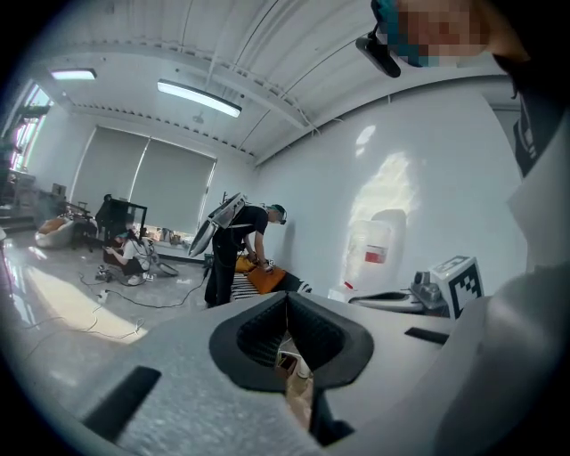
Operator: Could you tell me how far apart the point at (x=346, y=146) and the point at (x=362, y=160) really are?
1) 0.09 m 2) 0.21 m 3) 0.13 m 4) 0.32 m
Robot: 4)
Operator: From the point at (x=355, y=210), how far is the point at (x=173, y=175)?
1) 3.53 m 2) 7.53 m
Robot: 1)
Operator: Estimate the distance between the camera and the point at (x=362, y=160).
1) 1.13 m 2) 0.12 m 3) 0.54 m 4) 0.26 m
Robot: 1)
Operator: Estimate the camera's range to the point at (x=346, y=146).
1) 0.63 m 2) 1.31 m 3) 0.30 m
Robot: 2)
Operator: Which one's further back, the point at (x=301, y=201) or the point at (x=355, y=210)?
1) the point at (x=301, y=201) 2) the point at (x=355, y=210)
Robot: 1)
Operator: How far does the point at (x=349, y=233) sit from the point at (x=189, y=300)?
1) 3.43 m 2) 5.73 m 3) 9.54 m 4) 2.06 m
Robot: 4)
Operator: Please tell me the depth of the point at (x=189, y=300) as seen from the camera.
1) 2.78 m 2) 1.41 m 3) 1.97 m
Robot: 2)
